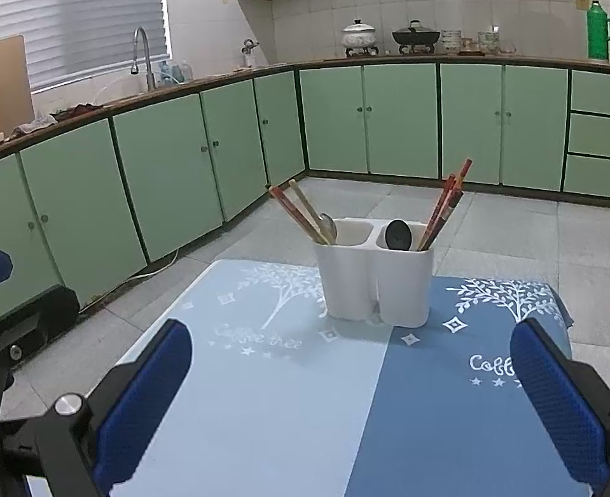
how far apart pixel (287,136) and pixel (270,122)
Give it in m. 0.20 meters
Which one is more in the foreground, pixel (270,122) or pixel (177,207)? pixel (177,207)
Am I right that pixel (67,318) is closer to the camera than pixel (34,119), or not? yes
Checking: how far is pixel (274,40) from pixel (67,318), in m? 3.26 meters
How far is it from pixel (34,119) over to pixel (448,50), in m? 2.17 meters
Determine whether pixel (448,50) is positioned farther from the camera than pixel (274,40). no
What depth does the camera see pixel (287,136) at, in m? 2.43 meters
